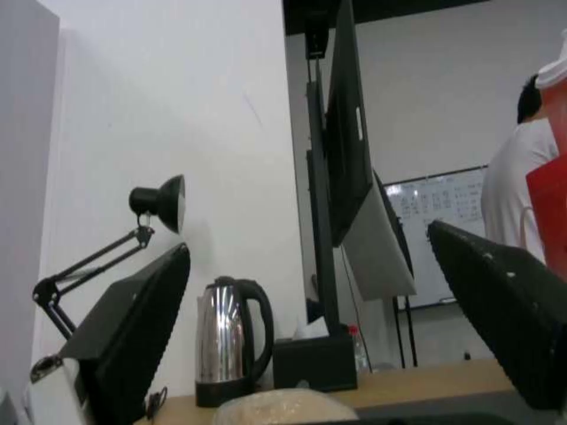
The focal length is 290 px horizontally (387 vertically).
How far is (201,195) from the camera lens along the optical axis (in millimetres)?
965

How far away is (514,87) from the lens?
3.136 meters

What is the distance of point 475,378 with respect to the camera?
0.665 m

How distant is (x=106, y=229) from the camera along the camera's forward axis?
975mm

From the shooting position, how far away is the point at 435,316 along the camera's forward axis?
2716 mm

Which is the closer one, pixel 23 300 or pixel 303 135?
pixel 23 300

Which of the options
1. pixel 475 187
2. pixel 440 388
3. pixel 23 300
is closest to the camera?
pixel 440 388

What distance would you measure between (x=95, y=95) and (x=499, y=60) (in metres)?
3.953

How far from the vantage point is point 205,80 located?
1034 millimetres

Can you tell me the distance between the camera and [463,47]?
3317 millimetres

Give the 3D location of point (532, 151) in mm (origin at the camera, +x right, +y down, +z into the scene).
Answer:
(1045, -201, 1193)

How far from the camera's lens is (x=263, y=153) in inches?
38.15

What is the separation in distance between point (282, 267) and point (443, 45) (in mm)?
3494

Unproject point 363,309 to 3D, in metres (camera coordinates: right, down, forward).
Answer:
(0.797, 0.694, 2.851)

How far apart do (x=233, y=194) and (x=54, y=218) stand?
2.097 ft

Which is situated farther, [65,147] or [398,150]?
[398,150]

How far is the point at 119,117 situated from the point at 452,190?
2768mm

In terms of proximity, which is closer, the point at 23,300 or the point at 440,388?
the point at 440,388

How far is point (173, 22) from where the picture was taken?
3.561 ft

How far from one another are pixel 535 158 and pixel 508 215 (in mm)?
198

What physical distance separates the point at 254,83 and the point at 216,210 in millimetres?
363

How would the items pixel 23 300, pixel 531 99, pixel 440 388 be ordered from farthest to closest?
1. pixel 531 99
2. pixel 23 300
3. pixel 440 388

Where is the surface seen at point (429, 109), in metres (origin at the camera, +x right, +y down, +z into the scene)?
(1.626, -0.889, 3.188)
